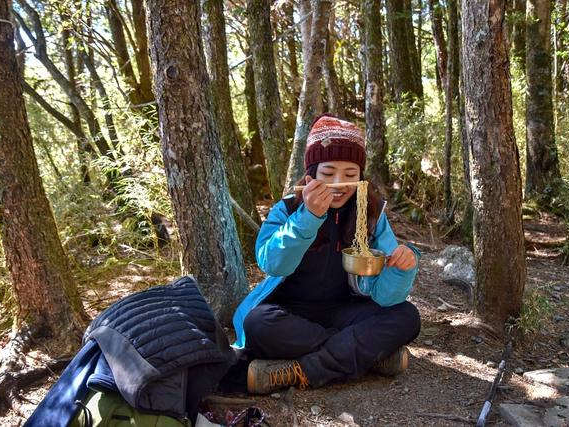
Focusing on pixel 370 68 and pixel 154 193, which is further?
pixel 370 68

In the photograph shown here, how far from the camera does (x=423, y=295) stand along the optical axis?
4.40 meters

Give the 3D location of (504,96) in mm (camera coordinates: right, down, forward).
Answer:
(1331, -708, 2993)

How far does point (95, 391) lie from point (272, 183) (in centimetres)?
373

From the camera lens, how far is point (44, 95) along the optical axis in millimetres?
10100

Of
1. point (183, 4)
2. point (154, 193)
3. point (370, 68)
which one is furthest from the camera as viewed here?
point (370, 68)

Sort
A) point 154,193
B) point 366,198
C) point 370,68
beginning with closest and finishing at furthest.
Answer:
point 366,198 < point 154,193 < point 370,68

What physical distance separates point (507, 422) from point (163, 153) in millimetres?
2371

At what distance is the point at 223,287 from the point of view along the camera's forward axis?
324cm

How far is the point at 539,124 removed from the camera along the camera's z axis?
7.89 metres

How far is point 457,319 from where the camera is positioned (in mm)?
3627

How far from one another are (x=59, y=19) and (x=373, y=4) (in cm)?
490

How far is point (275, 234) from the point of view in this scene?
8.38 feet

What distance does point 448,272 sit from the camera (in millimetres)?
5023

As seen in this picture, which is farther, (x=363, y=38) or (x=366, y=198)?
(x=363, y=38)

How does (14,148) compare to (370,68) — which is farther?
(370,68)

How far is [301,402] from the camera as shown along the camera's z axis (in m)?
2.51

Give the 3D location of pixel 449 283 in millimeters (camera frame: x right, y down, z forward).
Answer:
(1601, 679, 4809)

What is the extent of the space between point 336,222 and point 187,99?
116cm

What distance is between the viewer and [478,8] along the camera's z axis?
296 cm

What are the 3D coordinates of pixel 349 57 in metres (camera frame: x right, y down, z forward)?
(1.84, -4.41, 14.08)

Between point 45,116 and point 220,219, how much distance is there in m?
7.79

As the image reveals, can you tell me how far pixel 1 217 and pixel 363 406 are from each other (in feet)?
7.22
